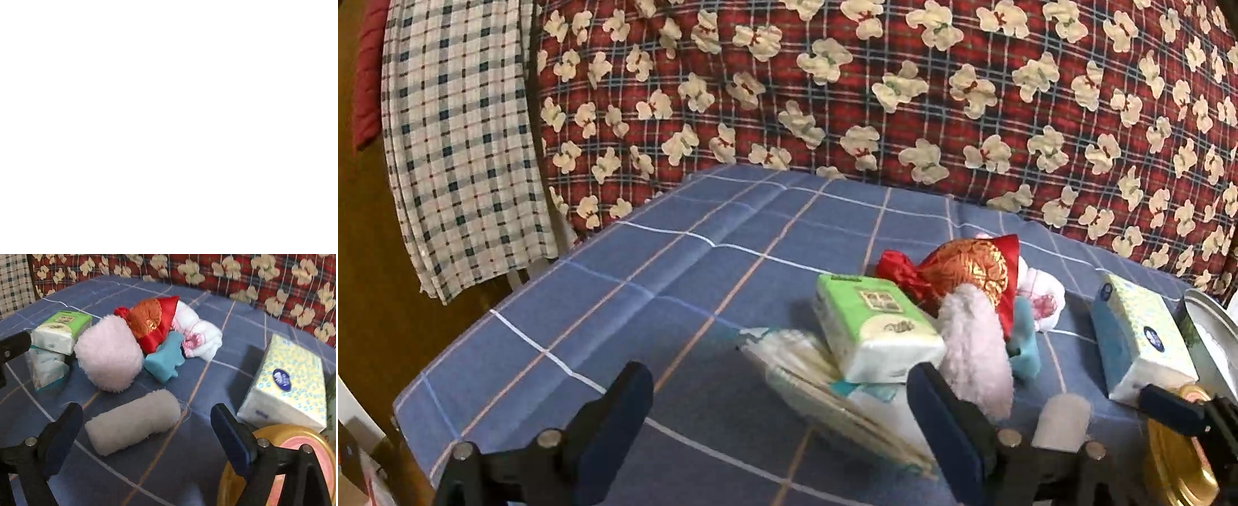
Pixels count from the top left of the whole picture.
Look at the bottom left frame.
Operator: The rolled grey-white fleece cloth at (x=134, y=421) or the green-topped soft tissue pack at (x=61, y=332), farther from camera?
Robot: The green-topped soft tissue pack, I'd say.
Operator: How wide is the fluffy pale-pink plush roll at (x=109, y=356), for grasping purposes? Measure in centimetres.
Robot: Around 6.6 cm across.
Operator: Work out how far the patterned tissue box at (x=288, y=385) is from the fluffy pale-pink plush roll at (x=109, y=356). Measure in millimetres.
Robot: 177 mm or so.
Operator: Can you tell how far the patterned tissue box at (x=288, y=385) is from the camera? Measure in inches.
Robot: I'd estimate 4.9 in.
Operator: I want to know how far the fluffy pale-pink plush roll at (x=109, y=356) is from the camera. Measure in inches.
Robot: Its depth is about 6.7 in.
